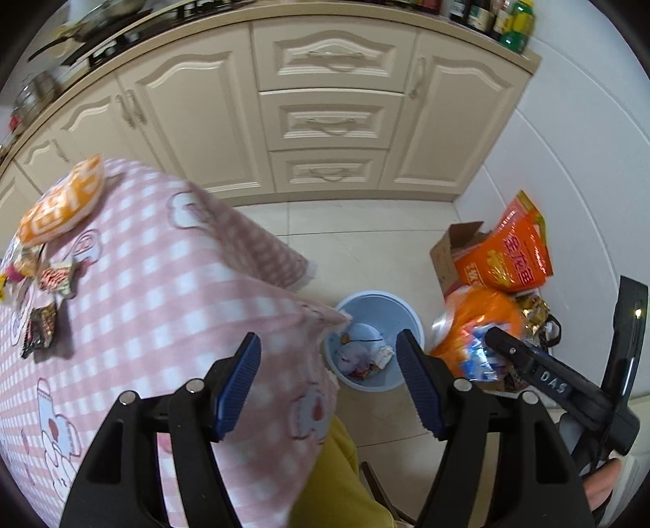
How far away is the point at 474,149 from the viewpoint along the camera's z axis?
2.421 feet

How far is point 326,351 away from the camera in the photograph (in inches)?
21.52

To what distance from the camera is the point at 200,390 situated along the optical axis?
0.071 metres

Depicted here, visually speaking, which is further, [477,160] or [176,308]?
[477,160]

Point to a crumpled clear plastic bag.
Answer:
(353, 357)

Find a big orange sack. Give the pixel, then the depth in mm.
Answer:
[508, 251], 635 mm

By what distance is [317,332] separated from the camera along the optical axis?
8.71 inches

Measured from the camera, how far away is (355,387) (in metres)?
0.517

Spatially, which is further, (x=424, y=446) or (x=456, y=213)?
(x=456, y=213)

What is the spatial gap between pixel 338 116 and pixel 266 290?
669 millimetres

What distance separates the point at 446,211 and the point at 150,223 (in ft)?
3.804

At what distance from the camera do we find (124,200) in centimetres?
15.2

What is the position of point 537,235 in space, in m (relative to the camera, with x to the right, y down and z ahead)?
(0.637, -0.110, 0.555)

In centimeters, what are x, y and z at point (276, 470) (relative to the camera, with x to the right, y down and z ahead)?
(-2.6, 10.3, 9.8)

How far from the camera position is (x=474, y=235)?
0.868m

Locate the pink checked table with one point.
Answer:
(162, 284)

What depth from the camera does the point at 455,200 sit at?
104.4 cm

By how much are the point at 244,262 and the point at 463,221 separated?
1.051 metres

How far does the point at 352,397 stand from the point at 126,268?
0.762m

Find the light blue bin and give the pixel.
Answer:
(378, 301)

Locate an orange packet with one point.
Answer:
(61, 202)
